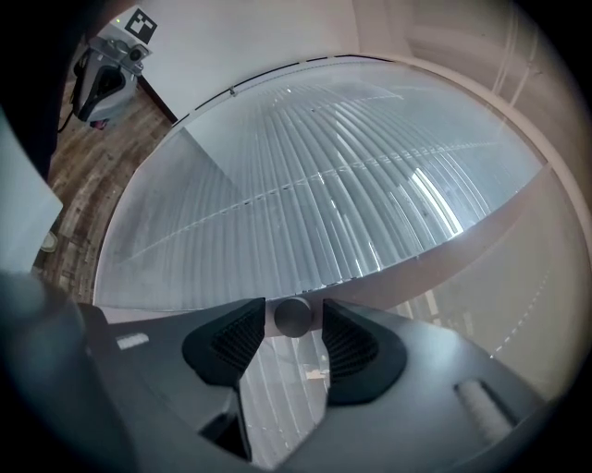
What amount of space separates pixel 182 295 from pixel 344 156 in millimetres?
336

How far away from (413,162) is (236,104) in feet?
2.531

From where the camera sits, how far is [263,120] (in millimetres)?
343

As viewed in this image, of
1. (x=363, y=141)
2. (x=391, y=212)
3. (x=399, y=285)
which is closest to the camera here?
(x=399, y=285)

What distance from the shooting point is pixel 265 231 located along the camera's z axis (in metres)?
0.181

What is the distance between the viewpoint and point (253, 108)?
1.370ft

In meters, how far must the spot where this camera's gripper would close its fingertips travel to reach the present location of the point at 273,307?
0.024

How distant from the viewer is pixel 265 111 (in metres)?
0.372

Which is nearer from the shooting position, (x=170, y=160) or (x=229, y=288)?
(x=229, y=288)

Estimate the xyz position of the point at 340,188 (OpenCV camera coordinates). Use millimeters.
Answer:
(63, -55, 178)

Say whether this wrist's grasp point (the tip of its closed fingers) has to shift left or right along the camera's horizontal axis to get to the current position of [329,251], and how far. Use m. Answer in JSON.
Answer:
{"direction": "right", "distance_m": 0.045}

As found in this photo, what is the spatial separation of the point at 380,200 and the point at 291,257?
127mm

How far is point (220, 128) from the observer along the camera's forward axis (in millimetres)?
417

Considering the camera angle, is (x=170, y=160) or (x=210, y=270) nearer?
(x=210, y=270)

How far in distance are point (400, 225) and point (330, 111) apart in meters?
0.327

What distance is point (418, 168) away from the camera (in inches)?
6.21

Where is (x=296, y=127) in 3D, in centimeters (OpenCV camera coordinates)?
(0.6, -23.7, 28.0)

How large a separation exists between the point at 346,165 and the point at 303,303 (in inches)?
7.61

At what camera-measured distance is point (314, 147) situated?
233mm

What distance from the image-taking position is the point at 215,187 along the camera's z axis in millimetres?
261

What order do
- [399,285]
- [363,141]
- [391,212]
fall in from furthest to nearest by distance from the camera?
1. [363,141]
2. [391,212]
3. [399,285]

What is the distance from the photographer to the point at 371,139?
20.7 cm

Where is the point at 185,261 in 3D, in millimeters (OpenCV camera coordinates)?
(-183, 54, 200)

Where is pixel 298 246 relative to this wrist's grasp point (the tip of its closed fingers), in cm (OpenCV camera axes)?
(1.2, -3.4, 5.2)

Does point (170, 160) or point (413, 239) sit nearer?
point (413, 239)

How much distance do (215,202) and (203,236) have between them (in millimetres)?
68

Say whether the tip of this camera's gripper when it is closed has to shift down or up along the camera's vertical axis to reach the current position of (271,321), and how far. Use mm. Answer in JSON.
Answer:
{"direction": "down", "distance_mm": 27}
